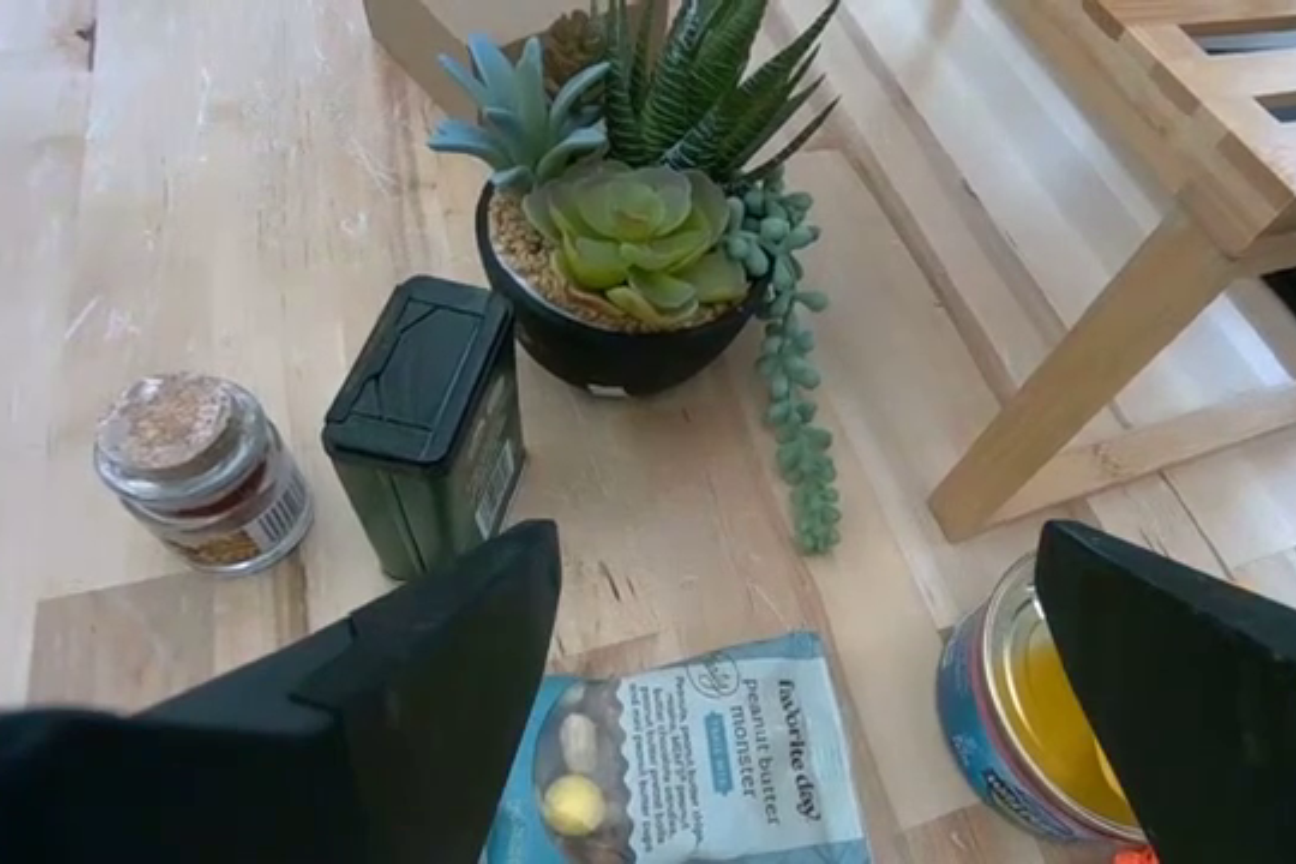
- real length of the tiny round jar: 0.06 meters.
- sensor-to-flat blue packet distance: 0.21 meters.
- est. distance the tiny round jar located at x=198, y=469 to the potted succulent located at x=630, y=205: 0.14 meters.
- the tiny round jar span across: 0.04 meters.
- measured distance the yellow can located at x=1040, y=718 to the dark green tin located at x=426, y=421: 0.19 meters.
